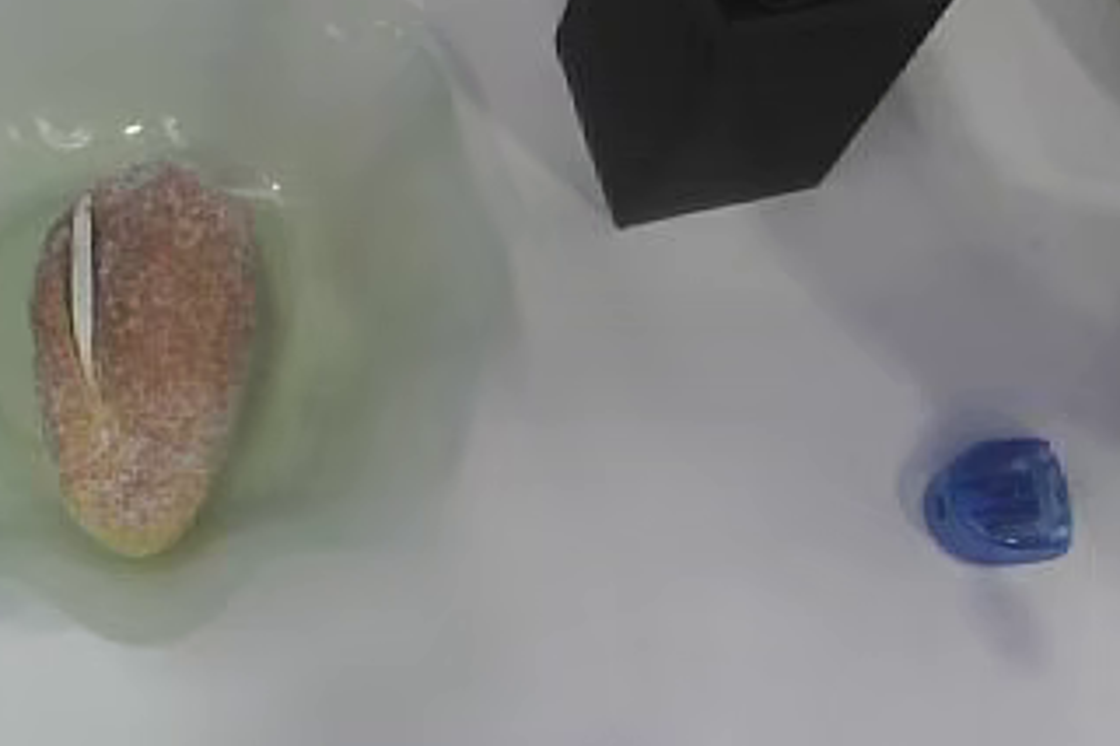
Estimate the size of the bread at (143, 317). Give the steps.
Physical size ≈ 10.9 cm
Opposite edges: (143, 166), (143, 555)
Size in pixels = 555 - 166 = 389 px
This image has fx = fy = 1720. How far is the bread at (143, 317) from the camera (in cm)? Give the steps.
Distance from the camera = focal length * physical size / size in pixels = 1720 * 10.9 / 389 = 48.2 cm
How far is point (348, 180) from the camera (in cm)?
51.7
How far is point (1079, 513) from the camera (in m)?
0.54
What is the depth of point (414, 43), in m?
0.50
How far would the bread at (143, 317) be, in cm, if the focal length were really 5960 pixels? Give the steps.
Distance from the camera = focal length * physical size / size in pixels = 5960 * 10.9 / 389 = 167.0 cm
